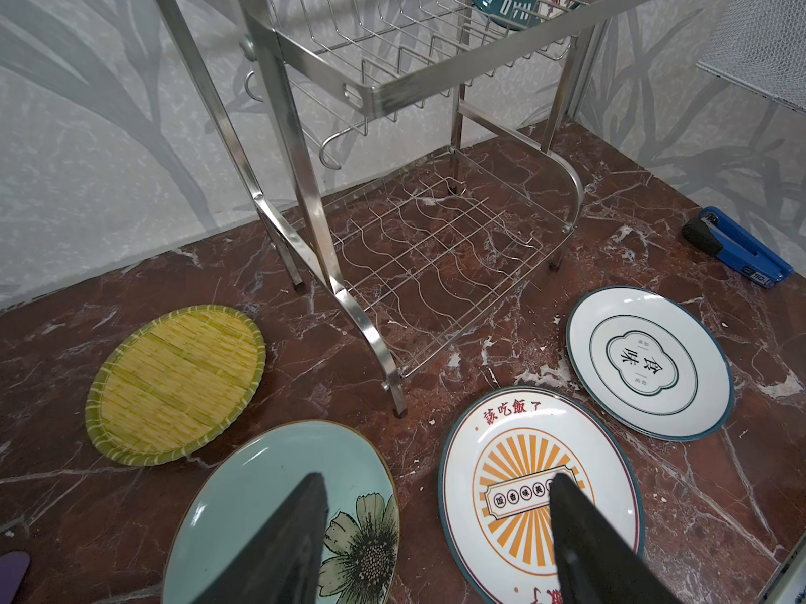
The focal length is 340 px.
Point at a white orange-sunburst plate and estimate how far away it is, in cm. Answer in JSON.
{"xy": [526, 435], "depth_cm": 38.1}
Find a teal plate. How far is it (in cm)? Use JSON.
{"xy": [251, 483], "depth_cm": 33.5}
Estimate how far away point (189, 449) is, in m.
0.34
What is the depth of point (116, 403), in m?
0.37
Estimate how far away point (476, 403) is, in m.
0.38
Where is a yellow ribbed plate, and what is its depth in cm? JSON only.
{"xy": [177, 380], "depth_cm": 39.4}
